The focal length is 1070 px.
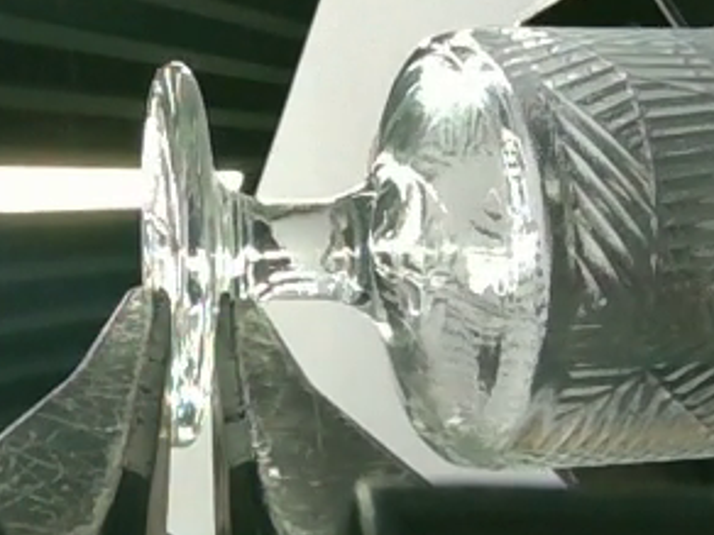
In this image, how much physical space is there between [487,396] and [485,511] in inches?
4.79

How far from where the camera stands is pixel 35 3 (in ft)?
7.02

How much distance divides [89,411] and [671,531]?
7.0cm

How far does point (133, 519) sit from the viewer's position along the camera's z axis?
8.7cm

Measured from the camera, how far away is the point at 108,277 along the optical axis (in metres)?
2.79

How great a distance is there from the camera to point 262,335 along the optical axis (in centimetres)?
12.3

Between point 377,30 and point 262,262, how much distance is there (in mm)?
765

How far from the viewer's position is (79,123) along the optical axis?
7.976ft

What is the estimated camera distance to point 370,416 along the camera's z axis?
90.5 cm

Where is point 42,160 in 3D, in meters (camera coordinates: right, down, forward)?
(-0.728, -0.247, 2.375)

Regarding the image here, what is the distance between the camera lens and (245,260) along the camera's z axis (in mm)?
146

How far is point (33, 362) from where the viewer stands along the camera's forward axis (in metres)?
2.64

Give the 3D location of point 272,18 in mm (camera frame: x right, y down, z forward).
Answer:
(-243, -706, 2960)

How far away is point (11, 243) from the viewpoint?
238.5 cm

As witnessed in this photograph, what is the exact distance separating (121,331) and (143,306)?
11 mm

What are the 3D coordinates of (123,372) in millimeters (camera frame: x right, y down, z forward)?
(-24, 11, 108)
